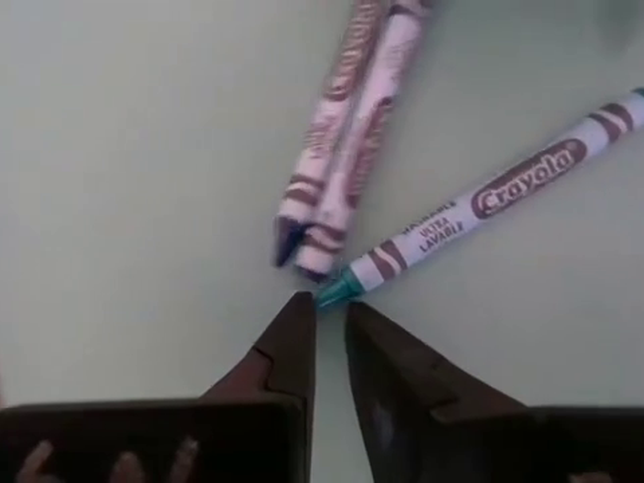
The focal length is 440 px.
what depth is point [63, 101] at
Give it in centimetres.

10.7

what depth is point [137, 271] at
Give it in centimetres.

10.3

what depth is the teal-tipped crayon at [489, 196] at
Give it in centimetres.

10.2

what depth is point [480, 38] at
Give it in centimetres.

10.5

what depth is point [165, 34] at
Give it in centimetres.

10.8

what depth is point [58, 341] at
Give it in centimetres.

10.2

